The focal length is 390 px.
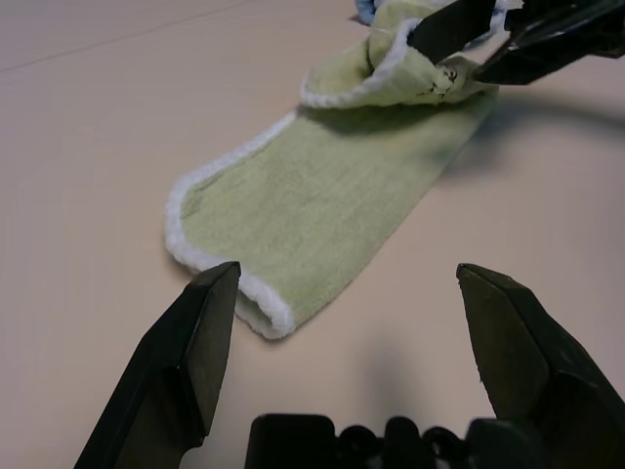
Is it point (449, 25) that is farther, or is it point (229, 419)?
point (449, 25)

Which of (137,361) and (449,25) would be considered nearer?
(137,361)

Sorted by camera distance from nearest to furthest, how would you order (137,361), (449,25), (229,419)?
(137,361) → (229,419) → (449,25)

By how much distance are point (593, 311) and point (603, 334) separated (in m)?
0.014

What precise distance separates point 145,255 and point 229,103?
0.552ft

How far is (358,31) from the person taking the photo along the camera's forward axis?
467 millimetres

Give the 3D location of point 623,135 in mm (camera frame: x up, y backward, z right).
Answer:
(87, -324, 264)

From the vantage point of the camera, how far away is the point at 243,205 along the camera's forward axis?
0.230 metres

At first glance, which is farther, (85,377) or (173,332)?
(85,377)

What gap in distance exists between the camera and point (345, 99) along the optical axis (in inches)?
10.58

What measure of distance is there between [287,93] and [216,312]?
28.6cm

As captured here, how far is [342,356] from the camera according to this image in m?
0.178

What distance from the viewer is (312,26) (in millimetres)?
466

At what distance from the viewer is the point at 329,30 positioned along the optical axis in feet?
1.514

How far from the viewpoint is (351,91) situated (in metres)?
0.267

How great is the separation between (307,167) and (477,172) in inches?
4.90

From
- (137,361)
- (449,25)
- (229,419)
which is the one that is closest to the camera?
(137,361)

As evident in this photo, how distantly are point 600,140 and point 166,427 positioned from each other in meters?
0.380

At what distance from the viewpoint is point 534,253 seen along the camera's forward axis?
0.226 metres

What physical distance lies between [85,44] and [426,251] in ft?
1.279

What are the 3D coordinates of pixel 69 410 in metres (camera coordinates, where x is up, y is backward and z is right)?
(-0.070, -0.155, -0.098)

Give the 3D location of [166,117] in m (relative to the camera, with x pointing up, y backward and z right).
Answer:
(0.094, -0.300, -0.114)

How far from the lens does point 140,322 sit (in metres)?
0.185
